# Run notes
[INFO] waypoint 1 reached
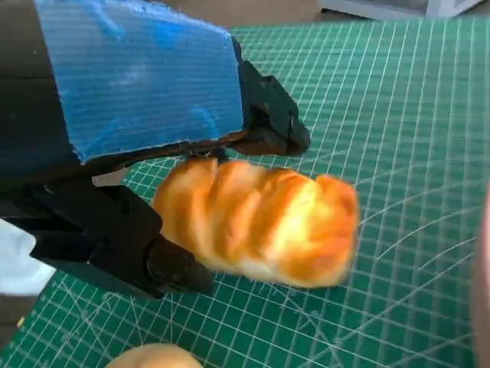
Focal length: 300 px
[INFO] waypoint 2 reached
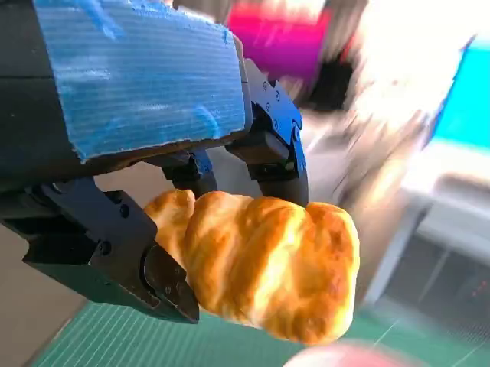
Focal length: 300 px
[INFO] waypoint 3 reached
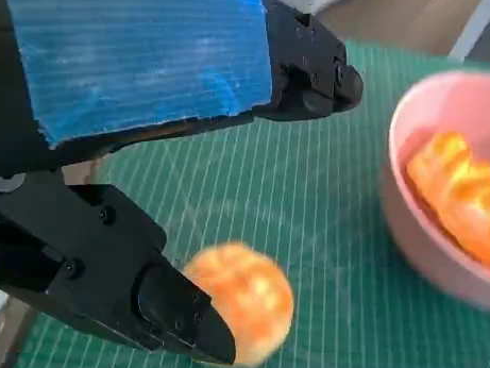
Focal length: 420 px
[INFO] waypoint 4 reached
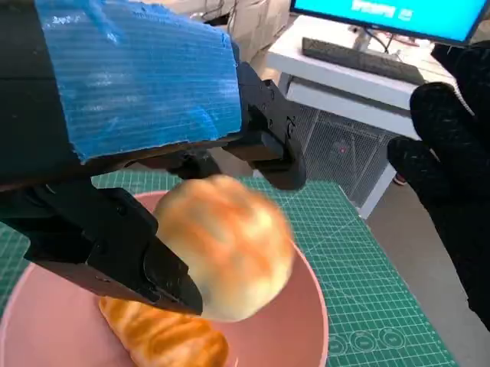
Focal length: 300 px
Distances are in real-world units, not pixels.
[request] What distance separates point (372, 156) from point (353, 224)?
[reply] 31.4 inches
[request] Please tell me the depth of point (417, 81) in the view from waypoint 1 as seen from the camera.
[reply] 8.5 inches
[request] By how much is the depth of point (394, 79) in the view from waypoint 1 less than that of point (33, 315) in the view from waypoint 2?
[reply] 5.1 inches
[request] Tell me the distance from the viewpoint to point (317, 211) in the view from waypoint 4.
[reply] 17.5 inches
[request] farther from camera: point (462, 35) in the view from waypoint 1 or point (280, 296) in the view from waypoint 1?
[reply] point (462, 35) in the view from waypoint 1
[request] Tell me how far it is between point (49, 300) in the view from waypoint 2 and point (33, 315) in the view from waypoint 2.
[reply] 0.9 inches
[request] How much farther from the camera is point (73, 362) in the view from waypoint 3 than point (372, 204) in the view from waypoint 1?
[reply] 3.9 inches
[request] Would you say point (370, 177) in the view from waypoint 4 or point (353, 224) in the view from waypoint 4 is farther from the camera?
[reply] point (370, 177) in the view from waypoint 4
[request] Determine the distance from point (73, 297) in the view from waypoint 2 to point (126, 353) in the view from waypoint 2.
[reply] 4.5 inches
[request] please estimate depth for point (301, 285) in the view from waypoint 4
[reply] 9.3 inches
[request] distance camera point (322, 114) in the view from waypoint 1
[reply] 8.8 inches
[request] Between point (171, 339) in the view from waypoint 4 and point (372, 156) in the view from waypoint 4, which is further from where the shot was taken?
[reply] point (372, 156) in the view from waypoint 4
